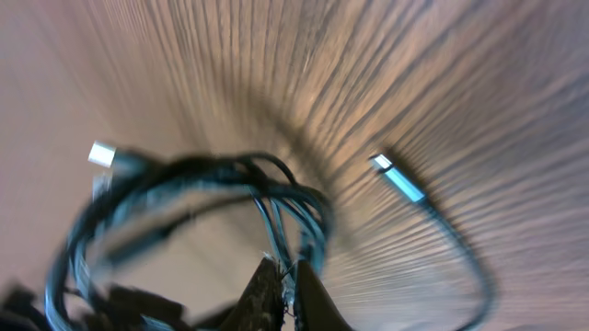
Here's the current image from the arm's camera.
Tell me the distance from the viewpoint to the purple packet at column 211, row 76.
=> Purple packet not found.
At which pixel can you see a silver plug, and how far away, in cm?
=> column 396, row 179, 14.2 centimeters
